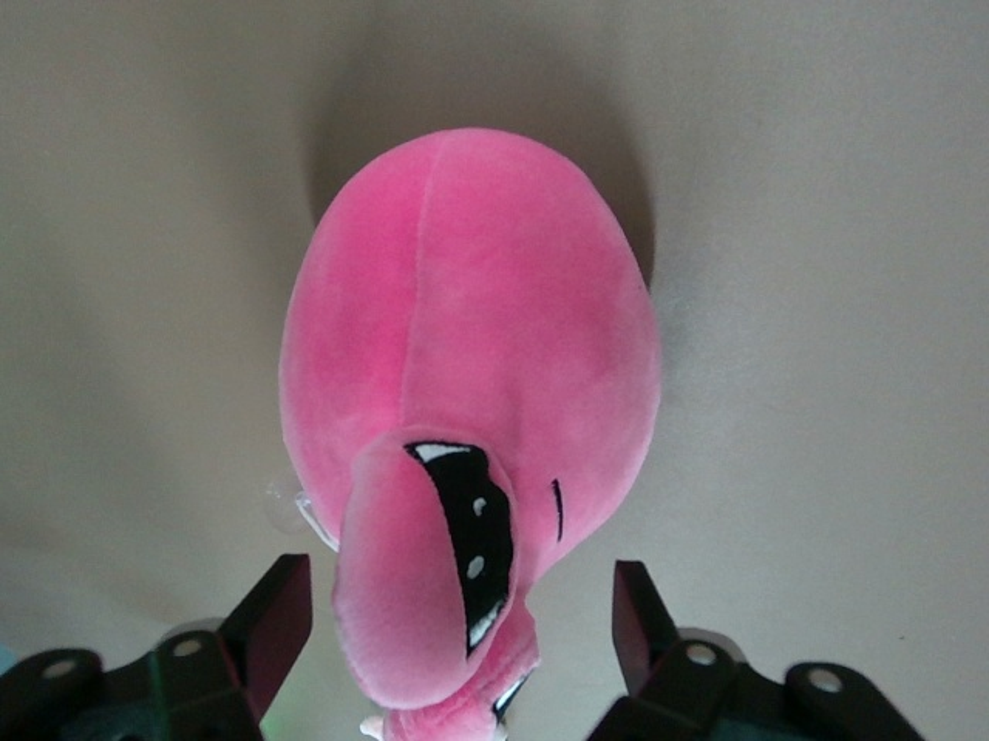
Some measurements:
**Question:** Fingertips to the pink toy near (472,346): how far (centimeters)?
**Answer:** 7.1 centimeters

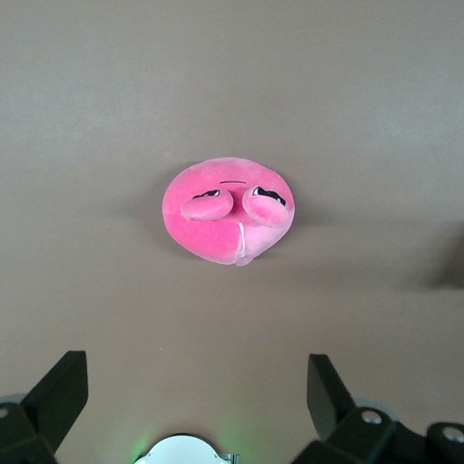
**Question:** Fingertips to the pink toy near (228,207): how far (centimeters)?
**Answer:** 28.4 centimeters

